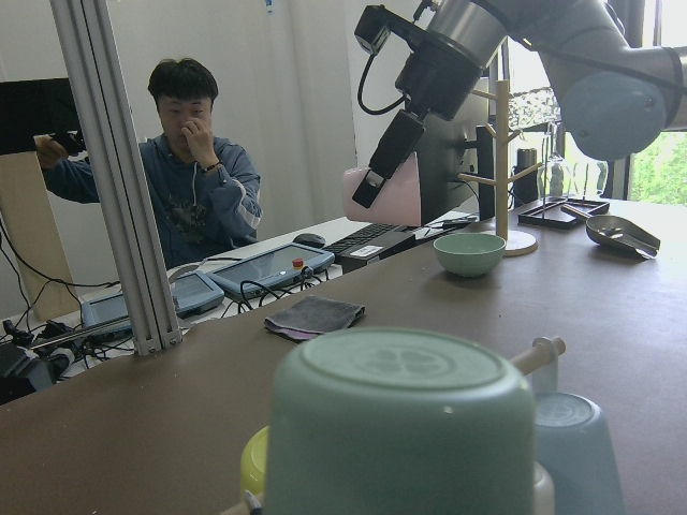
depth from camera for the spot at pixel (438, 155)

The depth is 120.4 cm.

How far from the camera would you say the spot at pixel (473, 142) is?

I'd say 131.2 cm.

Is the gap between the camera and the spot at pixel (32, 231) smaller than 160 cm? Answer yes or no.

yes

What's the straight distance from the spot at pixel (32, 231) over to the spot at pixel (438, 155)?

Around 97.1 cm.

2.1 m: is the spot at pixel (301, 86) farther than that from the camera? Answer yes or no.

yes

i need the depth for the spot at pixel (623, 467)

Somewhere near 46.4 cm.

